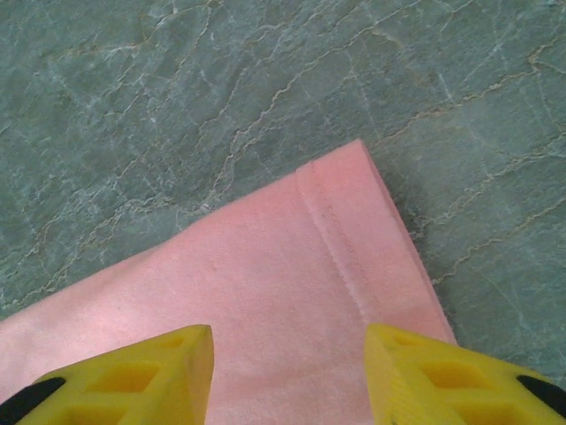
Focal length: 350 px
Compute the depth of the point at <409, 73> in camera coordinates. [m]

The point at <409, 73> sits about 0.114 m away.

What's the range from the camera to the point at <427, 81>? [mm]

Depth: 112 mm.

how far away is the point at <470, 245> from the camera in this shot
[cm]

The depth is 11.0 cm.

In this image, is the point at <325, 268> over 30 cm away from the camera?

No.

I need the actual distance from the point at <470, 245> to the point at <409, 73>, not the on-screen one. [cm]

The distance is about 5.9 cm.

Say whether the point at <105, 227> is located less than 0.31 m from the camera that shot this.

Yes.

